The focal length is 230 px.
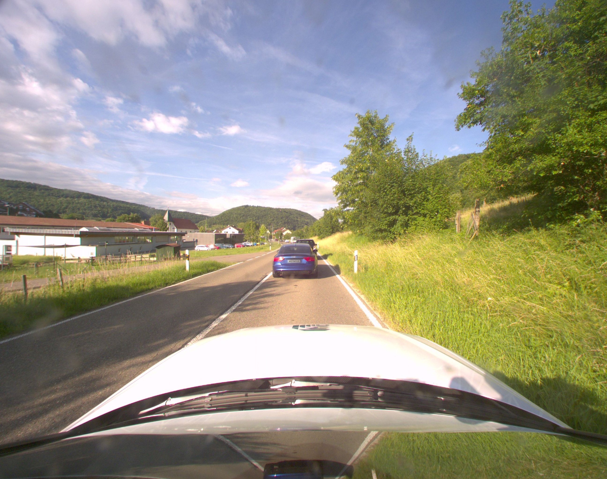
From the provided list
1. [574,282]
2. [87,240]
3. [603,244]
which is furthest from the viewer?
[87,240]

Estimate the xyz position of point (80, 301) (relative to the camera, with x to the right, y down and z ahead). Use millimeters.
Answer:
(-5334, 1456, 5323)

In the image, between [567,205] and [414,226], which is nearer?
[567,205]

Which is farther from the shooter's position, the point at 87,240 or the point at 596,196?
the point at 87,240

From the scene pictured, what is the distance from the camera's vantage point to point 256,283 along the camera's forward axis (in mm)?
8024

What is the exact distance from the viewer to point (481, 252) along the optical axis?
22.8 ft

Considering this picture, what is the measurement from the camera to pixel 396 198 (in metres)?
15.8

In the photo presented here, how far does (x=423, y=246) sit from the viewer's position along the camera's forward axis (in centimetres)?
1050

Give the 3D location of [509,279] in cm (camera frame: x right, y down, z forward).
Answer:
(437, 87, 492)

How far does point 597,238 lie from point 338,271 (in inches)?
312

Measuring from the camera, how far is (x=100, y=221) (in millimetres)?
72322

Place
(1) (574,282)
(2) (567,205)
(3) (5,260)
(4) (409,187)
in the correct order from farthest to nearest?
(3) (5,260), (4) (409,187), (2) (567,205), (1) (574,282)

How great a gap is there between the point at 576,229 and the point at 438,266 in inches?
115

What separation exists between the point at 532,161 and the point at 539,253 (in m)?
2.08

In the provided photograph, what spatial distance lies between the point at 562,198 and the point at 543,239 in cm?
146

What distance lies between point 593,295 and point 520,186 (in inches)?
226

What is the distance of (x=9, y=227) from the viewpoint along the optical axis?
148 feet

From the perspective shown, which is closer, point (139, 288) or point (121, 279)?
point (139, 288)

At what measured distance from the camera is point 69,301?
5.07 meters

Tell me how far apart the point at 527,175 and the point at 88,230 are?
67872 mm

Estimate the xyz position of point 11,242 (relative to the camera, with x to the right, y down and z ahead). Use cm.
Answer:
(-5541, 84, 4249)

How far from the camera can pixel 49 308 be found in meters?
4.60

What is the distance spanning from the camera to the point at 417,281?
6.34m
